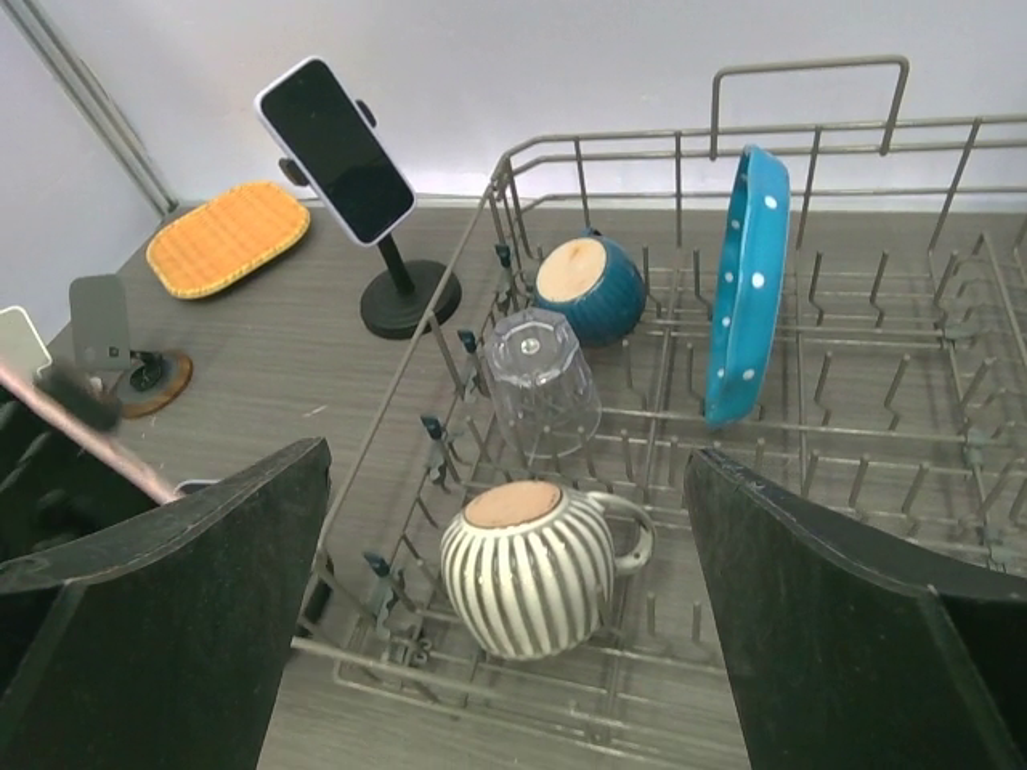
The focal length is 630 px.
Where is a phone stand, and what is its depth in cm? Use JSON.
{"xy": [397, 297], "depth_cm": 67.1}
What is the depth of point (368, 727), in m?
0.418
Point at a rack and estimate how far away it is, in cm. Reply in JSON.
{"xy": [889, 416], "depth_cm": 48.1}
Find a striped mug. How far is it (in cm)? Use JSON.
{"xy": [533, 565], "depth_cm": 32.3}
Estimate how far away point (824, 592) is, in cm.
8.2
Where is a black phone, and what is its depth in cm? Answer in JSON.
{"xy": [318, 127], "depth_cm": 51.3}
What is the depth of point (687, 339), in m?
0.575
